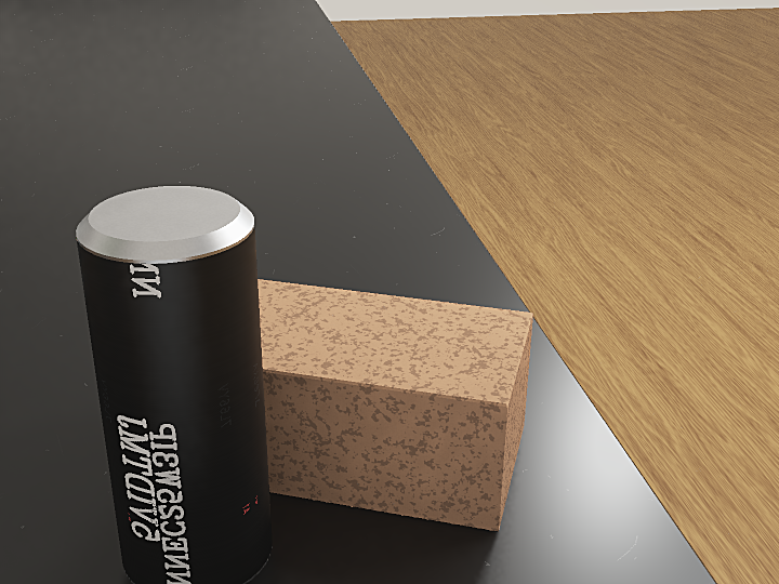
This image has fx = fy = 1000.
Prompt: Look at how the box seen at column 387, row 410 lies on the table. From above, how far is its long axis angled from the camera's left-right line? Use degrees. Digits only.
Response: 14

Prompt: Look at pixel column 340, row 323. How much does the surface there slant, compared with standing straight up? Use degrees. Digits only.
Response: 90

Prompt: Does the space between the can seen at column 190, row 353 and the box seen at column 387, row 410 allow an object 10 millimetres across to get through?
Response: yes

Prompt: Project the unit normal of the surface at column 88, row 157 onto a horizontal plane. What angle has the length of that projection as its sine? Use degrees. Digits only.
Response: 0

